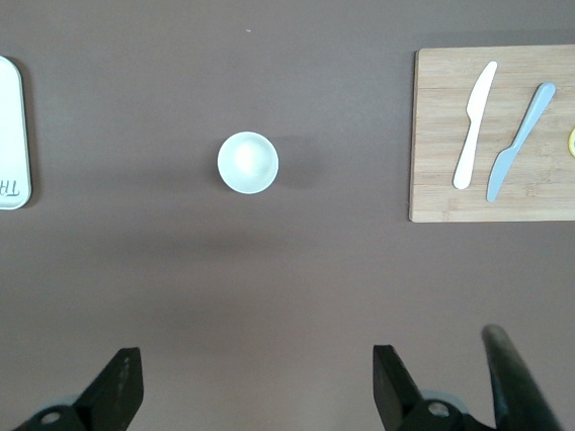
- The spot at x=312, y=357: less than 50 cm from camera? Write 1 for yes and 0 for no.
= 0
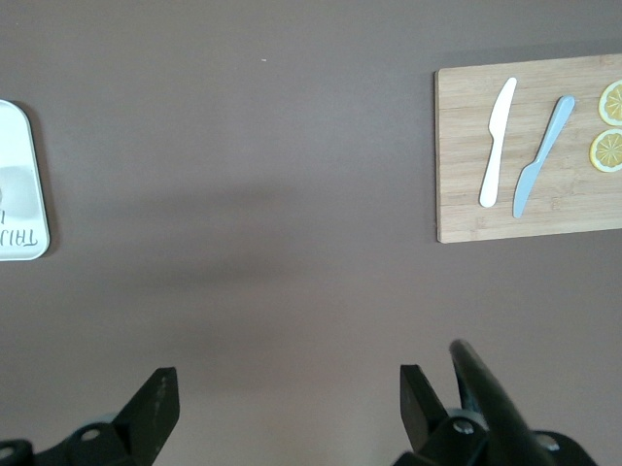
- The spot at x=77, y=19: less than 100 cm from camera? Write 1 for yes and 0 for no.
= 1
